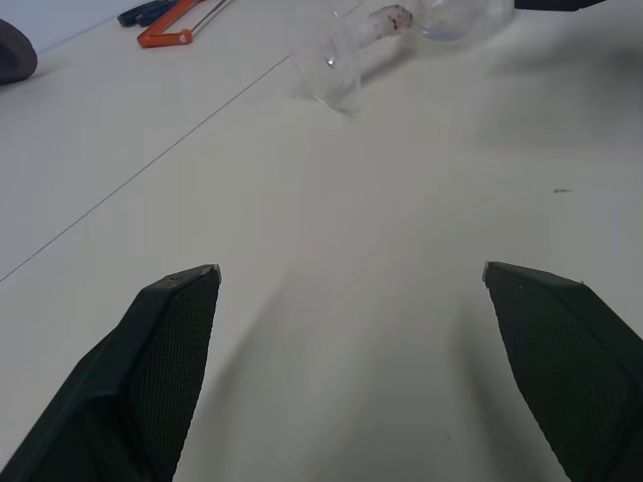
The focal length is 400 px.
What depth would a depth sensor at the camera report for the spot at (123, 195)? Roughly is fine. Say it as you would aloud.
twenty-three centimetres
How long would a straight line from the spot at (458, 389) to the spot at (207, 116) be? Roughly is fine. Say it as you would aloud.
twenty-four centimetres
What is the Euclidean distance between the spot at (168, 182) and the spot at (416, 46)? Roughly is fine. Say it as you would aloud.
twenty centimetres
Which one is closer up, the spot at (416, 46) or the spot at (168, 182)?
the spot at (168, 182)
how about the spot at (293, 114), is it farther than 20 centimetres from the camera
yep
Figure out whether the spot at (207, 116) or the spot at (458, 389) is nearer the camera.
the spot at (458, 389)
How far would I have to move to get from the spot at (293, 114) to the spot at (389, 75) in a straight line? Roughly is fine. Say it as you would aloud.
seven centimetres
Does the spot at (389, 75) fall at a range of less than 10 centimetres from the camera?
nope
